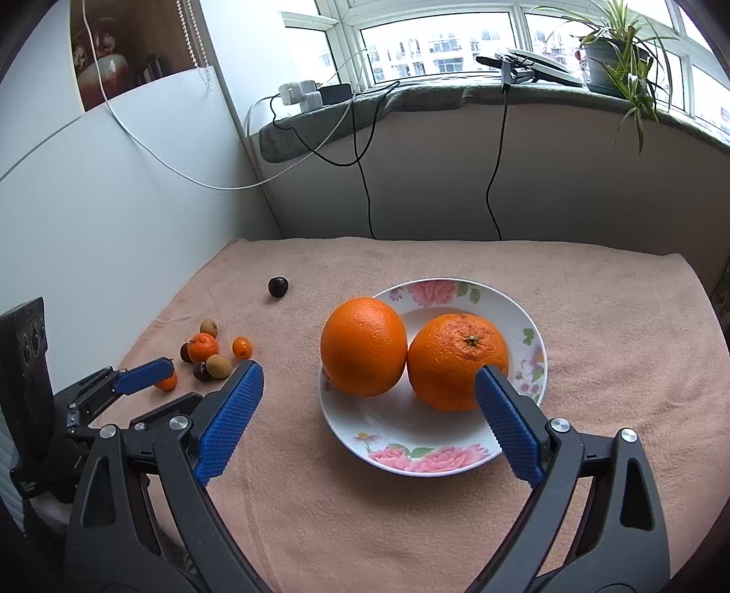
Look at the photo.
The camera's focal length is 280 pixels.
> I want the depth gap: how far behind pixel (233,423) is pixel (252,121)?
A) 12 centimetres
B) 22 centimetres
C) 43 centimetres
D) 6 centimetres
C
> How far back from the plate at (402,449) is pixel (125,294) along the optical axis?
A) 8 centimetres
B) 16 centimetres
C) 36 centimetres
B
> Work out how far pixel (235,356) is from the camera's viewpoint.
A) 14 centimetres
B) 30 centimetres
C) 3 centimetres
D) 7 centimetres
B
> Tell me the distance from the viewpoint to pixel (552,105).
A) 94 centimetres
B) 28 centimetres
C) 52 centimetres
B
